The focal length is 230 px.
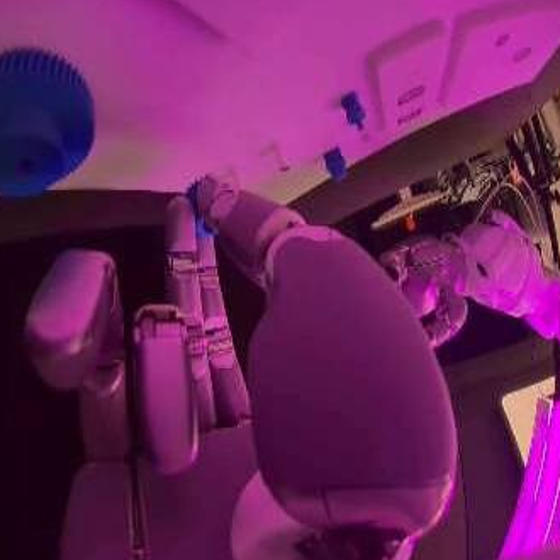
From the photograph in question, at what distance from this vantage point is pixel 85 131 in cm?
6.2

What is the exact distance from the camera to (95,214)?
14.7 centimetres

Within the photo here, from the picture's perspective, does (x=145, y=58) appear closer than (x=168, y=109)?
Yes

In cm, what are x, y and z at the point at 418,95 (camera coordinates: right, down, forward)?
(12.1, -12.6, 15.7)

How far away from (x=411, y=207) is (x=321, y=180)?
136.9 centimetres

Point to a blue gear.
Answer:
[21, 119]

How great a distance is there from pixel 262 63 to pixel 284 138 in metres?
0.078

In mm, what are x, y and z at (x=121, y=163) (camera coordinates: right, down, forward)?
(-92, -57, 109)

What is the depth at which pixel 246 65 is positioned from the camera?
3.62 inches

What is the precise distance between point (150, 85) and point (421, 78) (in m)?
0.181

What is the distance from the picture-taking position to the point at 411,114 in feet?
0.615

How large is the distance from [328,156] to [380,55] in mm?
121

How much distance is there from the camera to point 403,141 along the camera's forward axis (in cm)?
26.2

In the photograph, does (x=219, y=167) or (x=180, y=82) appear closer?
(x=180, y=82)

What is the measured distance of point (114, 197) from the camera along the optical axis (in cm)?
14.3

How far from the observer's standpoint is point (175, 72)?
0.254 feet

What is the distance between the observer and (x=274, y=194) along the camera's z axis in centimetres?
27.9

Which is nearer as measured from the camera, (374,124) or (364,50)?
(364,50)
